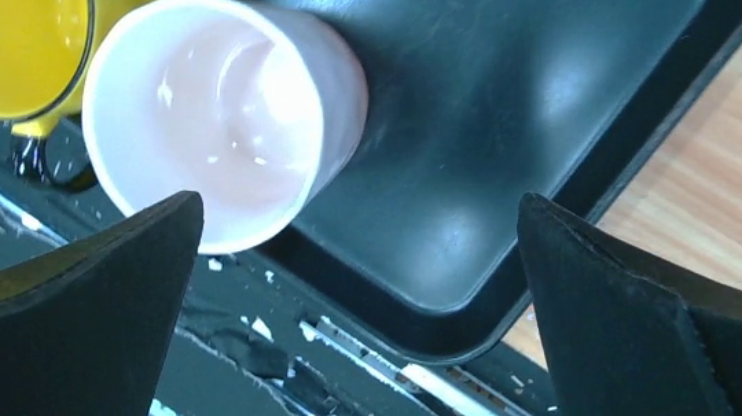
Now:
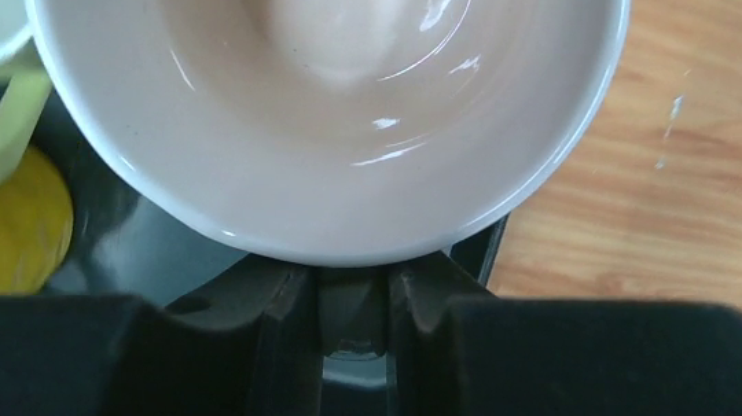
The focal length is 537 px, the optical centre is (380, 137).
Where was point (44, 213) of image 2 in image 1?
hidden
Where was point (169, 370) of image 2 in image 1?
on the gripper
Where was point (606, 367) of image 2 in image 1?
on the gripper
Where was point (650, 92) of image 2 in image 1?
out of view
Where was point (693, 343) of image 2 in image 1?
on the gripper
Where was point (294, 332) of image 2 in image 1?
on the gripper
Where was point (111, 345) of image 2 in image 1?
on the gripper
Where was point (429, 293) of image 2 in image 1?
on the gripper
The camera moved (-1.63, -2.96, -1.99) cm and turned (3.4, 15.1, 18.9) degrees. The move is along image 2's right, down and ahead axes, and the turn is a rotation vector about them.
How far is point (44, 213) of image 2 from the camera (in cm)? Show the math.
Same point in image 1: hidden, so can't triangulate
Depth by eye ≈ 21.7 cm
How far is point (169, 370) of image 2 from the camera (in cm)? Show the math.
Same point in image 1: it moves with the camera, so can't triangulate
Depth by eye ≈ 3.9 cm
